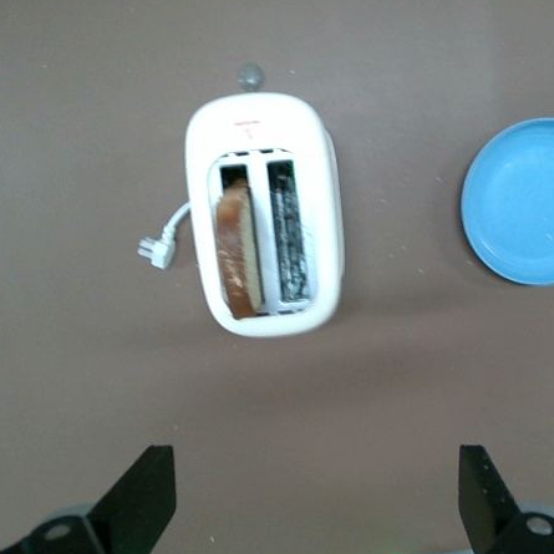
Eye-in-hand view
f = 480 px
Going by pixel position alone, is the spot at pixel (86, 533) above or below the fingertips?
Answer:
below
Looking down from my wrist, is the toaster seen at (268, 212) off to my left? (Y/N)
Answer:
Y
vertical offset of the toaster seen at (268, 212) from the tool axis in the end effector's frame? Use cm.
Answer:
9.3 centimetres up
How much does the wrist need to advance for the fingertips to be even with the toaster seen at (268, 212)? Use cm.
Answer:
28.6 centimetres
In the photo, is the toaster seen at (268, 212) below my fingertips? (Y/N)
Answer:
N
